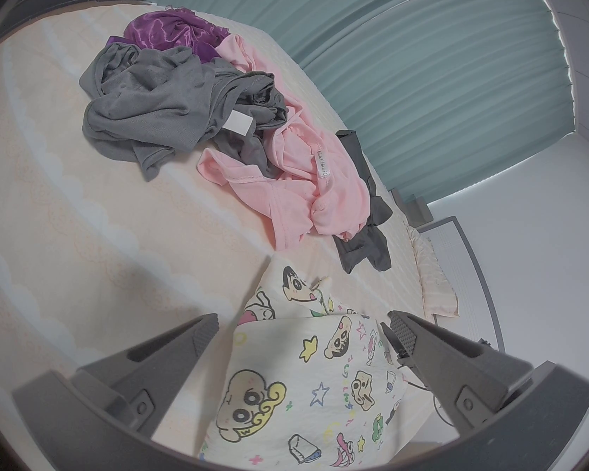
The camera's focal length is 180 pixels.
**Quick one: depth of the point at 214,140?
A) 177 millimetres B) 505 millimetres C) 299 millimetres**
A

**Quick one: depth of the point at 399,142?
A) 127 millimetres B) 582 millimetres C) 1249 millimetres D) 272 millimetres**
C

**Quick one: depth of the point at 317,255?
A) 266 millimetres B) 968 millimetres C) 507 millimetres**
A

**Quick one: depth of the point at 235,102?
A) 40 millimetres B) 275 millimetres C) 76 millimetres D) 144 millimetres**
D

**Quick one: depth of the point at 339,94?
A) 240 millimetres B) 509 millimetres C) 113 millimetres D) 1080 millimetres**
D

**Quick one: depth of the point at 361,188?
A) 286 millimetres B) 587 millimetres**
A

